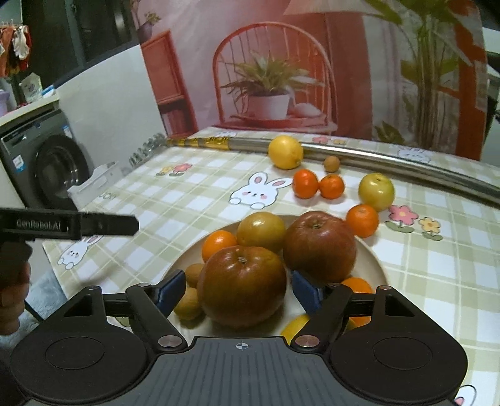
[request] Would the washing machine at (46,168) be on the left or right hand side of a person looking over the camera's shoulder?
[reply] left
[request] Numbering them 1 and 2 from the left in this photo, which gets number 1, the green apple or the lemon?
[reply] the lemon
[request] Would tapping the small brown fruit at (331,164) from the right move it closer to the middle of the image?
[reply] yes
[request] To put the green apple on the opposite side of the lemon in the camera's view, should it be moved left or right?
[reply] left
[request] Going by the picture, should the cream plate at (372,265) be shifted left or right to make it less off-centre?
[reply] left
